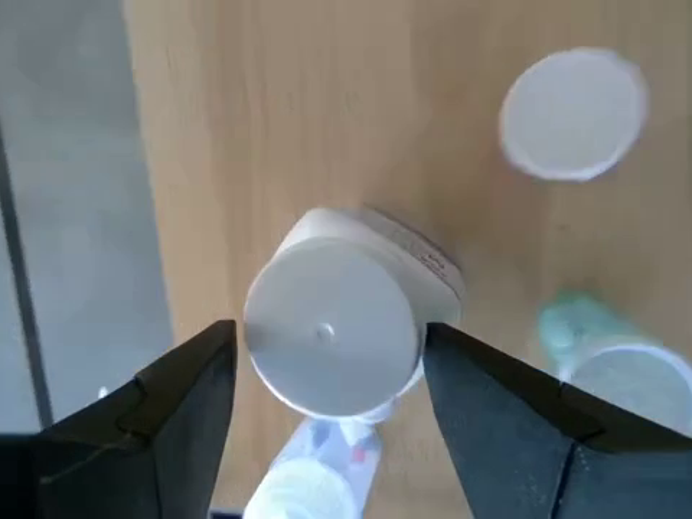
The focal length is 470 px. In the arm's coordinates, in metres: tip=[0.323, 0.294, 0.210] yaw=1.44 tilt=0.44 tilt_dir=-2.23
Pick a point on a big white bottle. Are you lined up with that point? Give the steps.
Big white bottle: at (338, 325)
Spot straight below the gripper: (340, 344)
Offset right in the picture: about 0.002 m
Offset up in the picture: about 0.007 m
Picture right, in the arm's axes = (cos(yaw), sin(yaw)) = (cos(1.44), sin(1.44)) = (0.130, 0.991)
Picture up, in the arm's axes = (-sin(yaw), cos(yaw)) = (-0.991, 0.130)
Move = offset right * picture right + offset up * picture up = 0.002 * (0.130, 0.991) + 0.007 * (-0.991, 0.130) = (-0.007, 0.003) m
New position = tip + move = (0.323, 0.294) + (-0.007, 0.003) = (0.316, 0.297) m
Length of the move = sqrt((-0.007)^2 + 0.003^2) = 0.008 m
Lined up (within 0.02 m)? 0.008 < 0.02, so yes
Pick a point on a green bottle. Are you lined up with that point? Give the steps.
Green bottle: at (620, 368)
Spot straight below the gripper: (340, 344)
Offset right in the picture: about 0.059 m
Offset up in the picture: about -0.002 m
Picture right, in the arm's axes = (cos(yaw), sin(yaw)) = (cos(1.44), sin(1.44)) = (0.130, 0.991)
Picture up, in the arm's axes = (-sin(yaw), cos(yaw)) = (-0.991, 0.130)
Move = offset right * picture right + offset up * picture up = 0.059 * (0.130, 0.991) + (-0.002) * (-0.991, 0.130) = (0.010, 0.058) m
New position = tip + move = (0.323, 0.294) + (0.010, 0.058) = (0.333, 0.352) m
Length of the move = sqrt(0.010^2 + 0.058^2) = 0.059 m
Lined up (within 0.02 m)? 0.059 >= 0.02, so no
